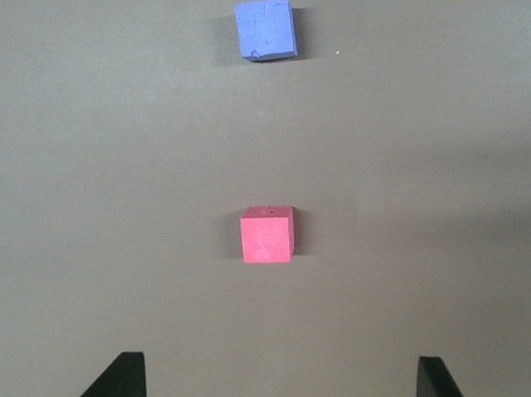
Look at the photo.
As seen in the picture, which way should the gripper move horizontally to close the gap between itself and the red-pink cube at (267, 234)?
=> left
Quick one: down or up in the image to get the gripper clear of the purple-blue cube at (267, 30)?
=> down
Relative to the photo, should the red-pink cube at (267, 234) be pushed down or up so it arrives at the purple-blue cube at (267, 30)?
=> up
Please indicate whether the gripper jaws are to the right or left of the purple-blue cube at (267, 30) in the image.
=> right
